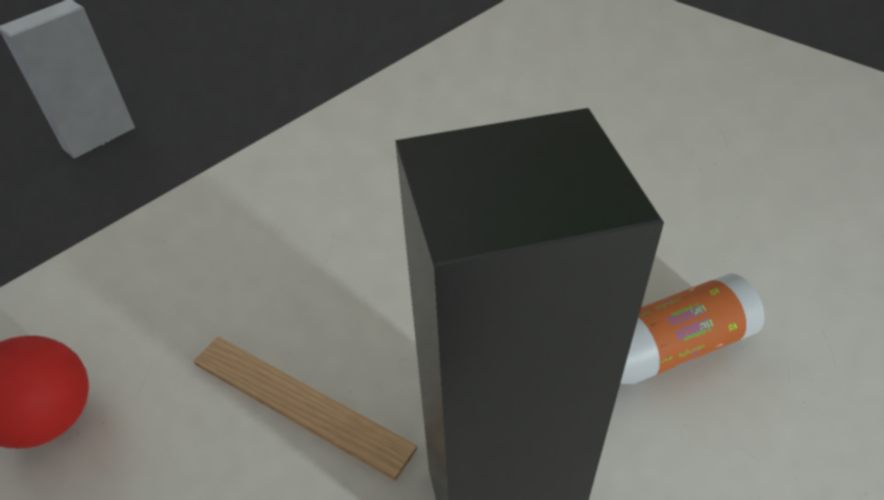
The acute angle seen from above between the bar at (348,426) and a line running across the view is 31 deg.
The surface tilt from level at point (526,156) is 0 deg.
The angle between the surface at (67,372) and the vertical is 26 deg.
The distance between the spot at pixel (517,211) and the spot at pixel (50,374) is 0.346 m.
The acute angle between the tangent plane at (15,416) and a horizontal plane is 62 deg.
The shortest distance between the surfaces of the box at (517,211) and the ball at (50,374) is 0.224 m.
